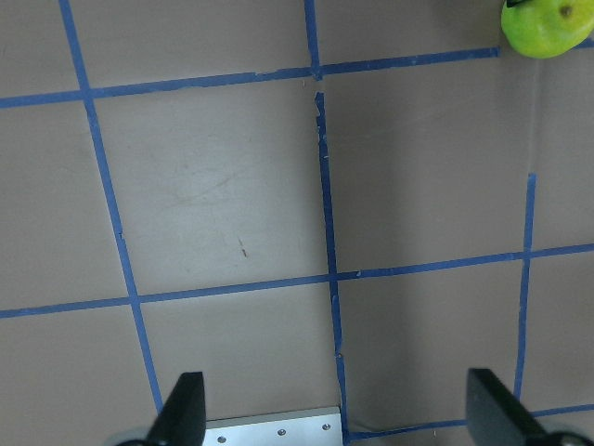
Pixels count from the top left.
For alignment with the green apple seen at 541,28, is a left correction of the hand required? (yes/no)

No

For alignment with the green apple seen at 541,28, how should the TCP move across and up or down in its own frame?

Go 206 millimeters right and 208 millimeters up.

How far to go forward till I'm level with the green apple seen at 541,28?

Still 256 millimeters.

